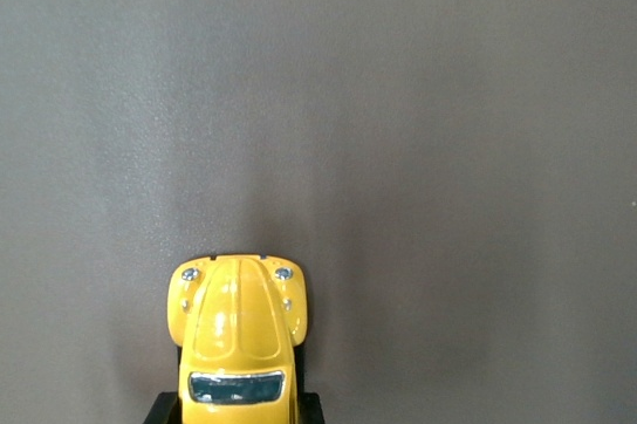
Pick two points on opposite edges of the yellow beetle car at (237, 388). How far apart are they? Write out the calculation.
True size ≈ 3.6 cm
Edge pixels: (179, 388), (296, 388)
Size in the image = 296 - 179 = 117 px
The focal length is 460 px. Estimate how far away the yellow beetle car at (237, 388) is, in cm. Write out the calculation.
Distance = focal length * true size / size in the image = 460 * 3.6 / 117 = 14.2 cm
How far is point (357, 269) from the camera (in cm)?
16.1
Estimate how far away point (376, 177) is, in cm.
15.7
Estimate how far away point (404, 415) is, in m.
0.167
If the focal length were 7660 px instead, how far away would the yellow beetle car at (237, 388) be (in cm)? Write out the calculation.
Distance = focal length * true size / size in the image = 7660 * 3.6 / 117 = 235.7 cm
